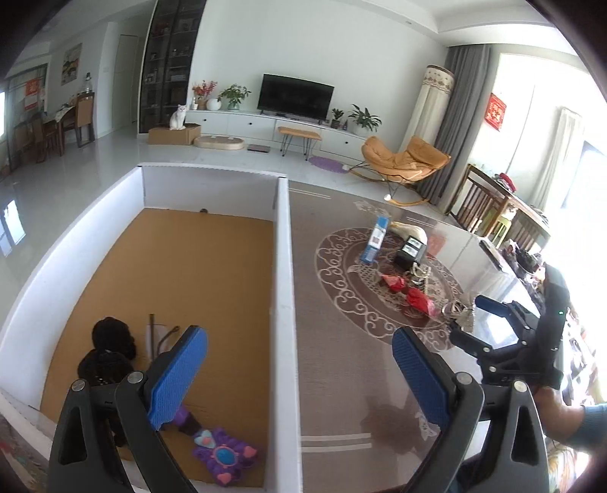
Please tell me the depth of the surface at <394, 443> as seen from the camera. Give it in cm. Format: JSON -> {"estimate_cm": 19.7}
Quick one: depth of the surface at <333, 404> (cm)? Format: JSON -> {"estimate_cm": 23.0}
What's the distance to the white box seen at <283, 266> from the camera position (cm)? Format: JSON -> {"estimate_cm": 23.5}
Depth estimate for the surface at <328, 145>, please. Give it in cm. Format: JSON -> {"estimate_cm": 258.2}
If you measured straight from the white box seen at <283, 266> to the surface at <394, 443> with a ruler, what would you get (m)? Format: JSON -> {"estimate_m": 0.247}
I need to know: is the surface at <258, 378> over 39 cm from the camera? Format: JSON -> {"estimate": false}
